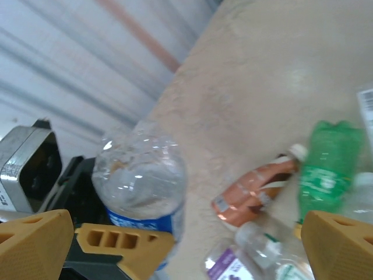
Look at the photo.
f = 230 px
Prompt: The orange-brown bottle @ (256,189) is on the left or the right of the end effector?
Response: right

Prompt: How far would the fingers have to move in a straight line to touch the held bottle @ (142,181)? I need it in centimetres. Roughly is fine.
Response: 6cm

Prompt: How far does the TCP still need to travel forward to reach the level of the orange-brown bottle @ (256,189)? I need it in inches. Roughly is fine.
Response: 8in

